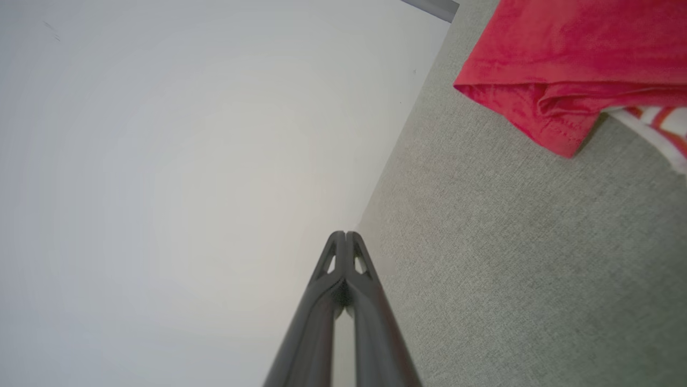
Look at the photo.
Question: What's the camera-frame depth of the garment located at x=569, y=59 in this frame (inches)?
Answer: 4.6 inches

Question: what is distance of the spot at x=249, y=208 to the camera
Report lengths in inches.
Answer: 23.6 inches

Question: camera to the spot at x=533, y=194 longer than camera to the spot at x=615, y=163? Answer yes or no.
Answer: yes

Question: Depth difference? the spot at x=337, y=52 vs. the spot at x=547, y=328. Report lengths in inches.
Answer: 16.6 inches

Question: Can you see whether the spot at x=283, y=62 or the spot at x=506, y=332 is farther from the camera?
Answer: the spot at x=283, y=62

